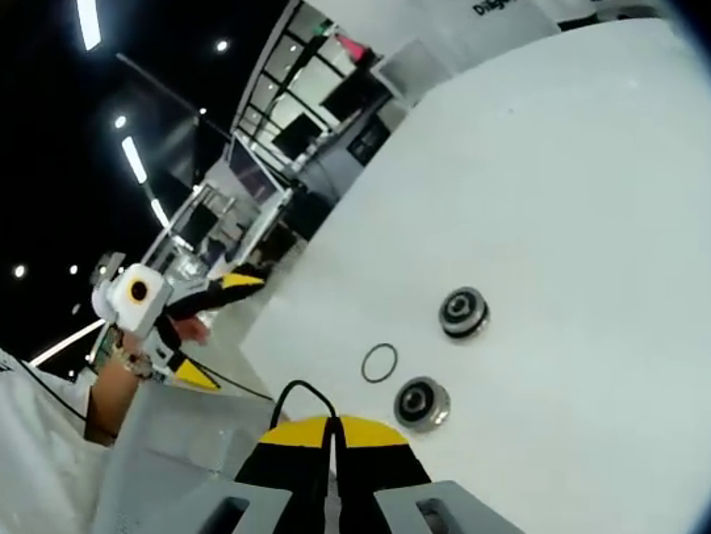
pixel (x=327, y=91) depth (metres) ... 3.3
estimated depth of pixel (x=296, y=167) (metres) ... 2.5
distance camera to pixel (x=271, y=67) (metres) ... 3.1
